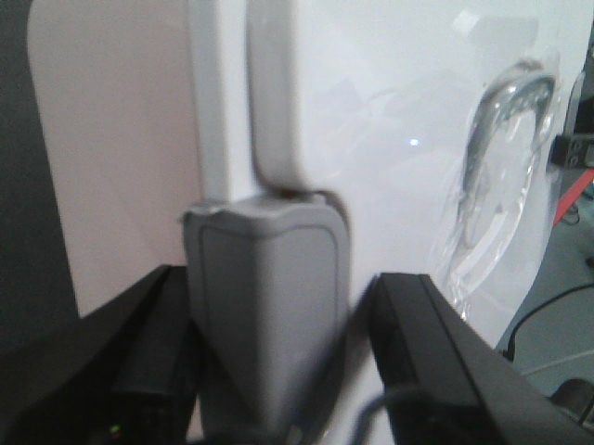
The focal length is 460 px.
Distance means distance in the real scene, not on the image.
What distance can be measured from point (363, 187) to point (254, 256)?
38 mm

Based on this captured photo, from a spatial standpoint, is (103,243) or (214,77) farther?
(103,243)

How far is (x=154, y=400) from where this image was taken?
0.075 metres

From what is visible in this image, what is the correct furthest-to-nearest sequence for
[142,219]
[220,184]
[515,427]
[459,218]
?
[459,218] → [142,219] → [220,184] → [515,427]

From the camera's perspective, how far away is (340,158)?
0.314 feet

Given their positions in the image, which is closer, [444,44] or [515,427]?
[515,427]

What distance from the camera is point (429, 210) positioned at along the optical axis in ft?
0.488

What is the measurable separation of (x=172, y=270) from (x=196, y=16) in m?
0.057

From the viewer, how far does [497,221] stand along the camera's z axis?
0.236m

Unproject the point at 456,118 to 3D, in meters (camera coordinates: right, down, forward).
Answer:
(0.055, -0.026, 0.146)

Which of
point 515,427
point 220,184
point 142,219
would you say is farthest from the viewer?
point 142,219

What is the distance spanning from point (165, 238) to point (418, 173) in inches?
2.88

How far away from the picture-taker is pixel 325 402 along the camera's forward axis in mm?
114

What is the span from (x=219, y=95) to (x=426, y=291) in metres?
0.062

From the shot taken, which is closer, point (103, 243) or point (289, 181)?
point (289, 181)

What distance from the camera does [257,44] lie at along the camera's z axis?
7.9 centimetres

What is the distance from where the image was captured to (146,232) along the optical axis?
12.0 cm

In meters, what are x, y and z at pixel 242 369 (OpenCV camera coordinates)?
(-0.008, 0.034, 0.093)

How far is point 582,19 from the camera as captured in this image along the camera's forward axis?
0.818 feet

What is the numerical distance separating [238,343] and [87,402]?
0.096 feet

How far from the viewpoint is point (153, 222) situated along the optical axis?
0.115m

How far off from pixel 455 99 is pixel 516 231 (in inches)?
6.63

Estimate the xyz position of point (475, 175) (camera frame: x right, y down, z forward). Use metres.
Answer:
(0.074, -0.009, 0.179)
